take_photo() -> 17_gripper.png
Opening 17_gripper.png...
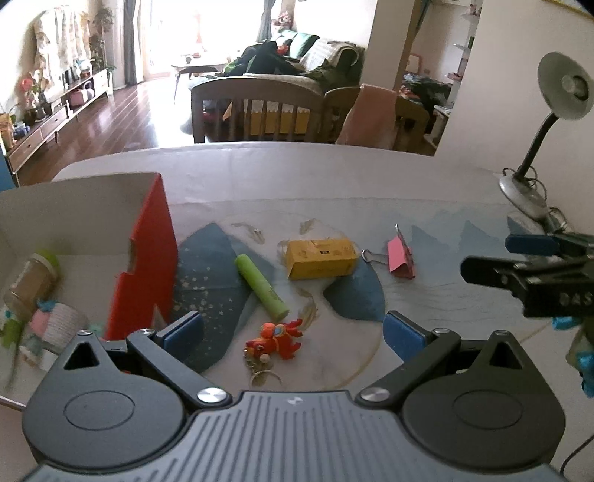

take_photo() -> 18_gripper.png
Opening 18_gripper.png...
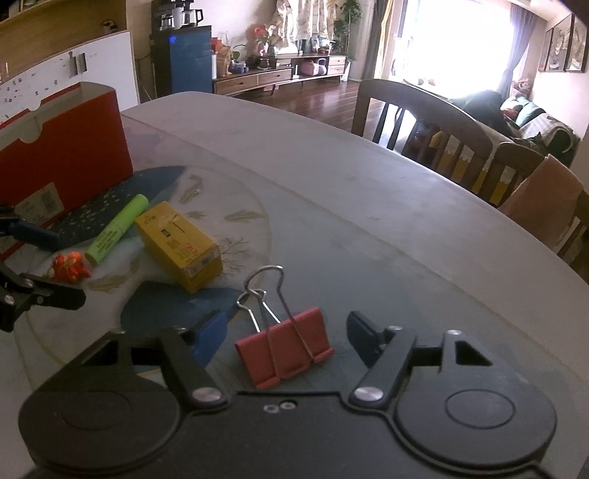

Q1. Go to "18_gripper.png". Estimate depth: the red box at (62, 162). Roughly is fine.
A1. 19 centimetres, roughly.

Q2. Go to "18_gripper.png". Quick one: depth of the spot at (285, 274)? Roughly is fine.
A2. Roughly 20 centimetres from the viewpoint.

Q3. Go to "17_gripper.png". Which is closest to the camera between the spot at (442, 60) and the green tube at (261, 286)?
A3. That's the green tube at (261, 286).

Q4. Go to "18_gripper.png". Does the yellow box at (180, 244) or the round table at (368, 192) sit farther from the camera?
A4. The round table is further away.

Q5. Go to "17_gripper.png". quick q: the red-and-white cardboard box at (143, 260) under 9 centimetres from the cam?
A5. No.

